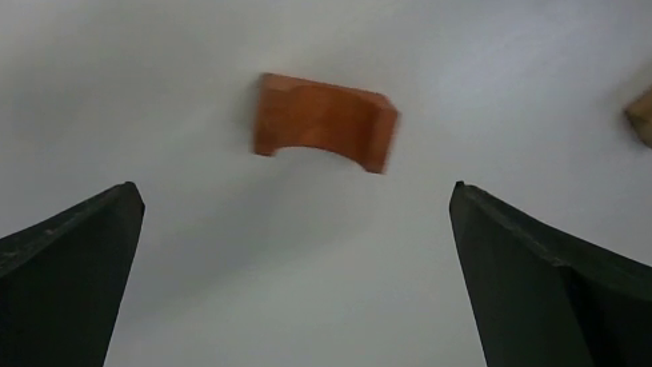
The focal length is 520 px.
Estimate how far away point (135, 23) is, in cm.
22.4
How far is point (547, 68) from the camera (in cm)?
25.6
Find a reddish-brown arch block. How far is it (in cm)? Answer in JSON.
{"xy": [352, 123], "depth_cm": 23.8}
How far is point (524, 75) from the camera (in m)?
0.256
